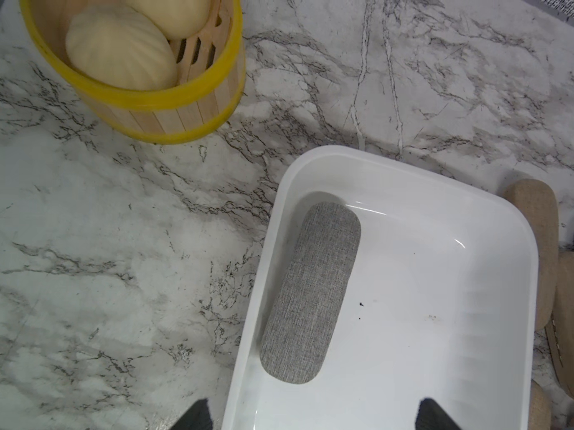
Q1. What distance along the pointing axis separates the jaws from the white tray near (419, 325)? (in mm)
A1. 173 mm

Q2. Side of the white tray near (419, 325) with respect to the end effector: left or right?
A2. Right

Q3. How far should the end effector advance along its axis to be level with the grey case near (310, 290)? (in mm)
A3. 144 mm

Q4. How far left/right must the TCP travel to sit in line with the grey case near (310, 290)? (in mm)
A4. Right 3 mm

